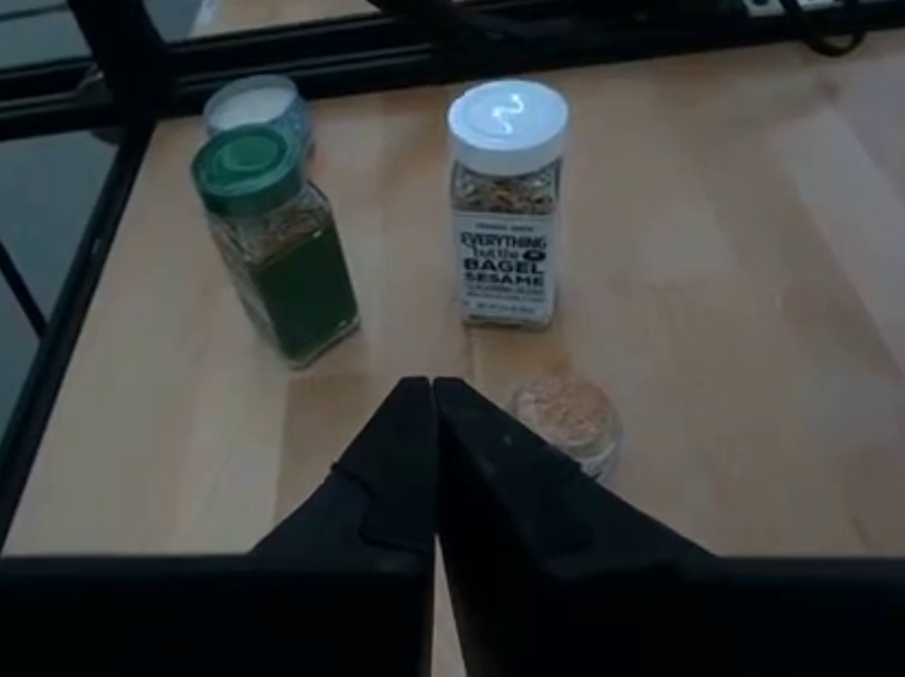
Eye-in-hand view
Query: Suppose the green-lidded jar at <268, 213> leans over sideways onto the spice jar at <507, 119>. Which side of the green-lidded jar at <268, 213> should be propped, left or right, camera's view?
Result: right
Query: A person stands across from the camera looking straight at it. To that person, is the spice jar at <507, 119> on the left or right side of the green-lidded jar at <268, 213>?
Result: left
